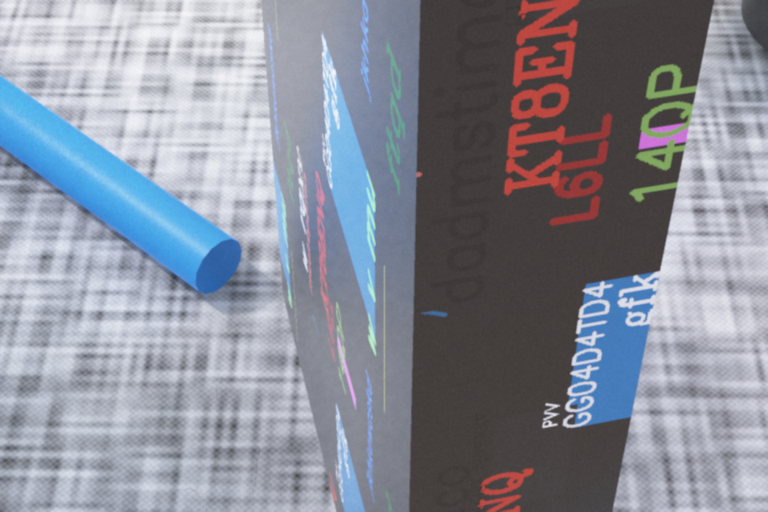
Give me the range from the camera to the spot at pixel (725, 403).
22.1 inches.
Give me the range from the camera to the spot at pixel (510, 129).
10.6 inches.
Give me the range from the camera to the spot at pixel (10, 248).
24.2 inches.
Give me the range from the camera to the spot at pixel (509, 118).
10.5 inches.
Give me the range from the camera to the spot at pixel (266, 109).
26.5 inches.
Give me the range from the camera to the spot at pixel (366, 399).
15.5 inches.
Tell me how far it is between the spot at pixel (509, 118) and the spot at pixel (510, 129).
0.1 inches.
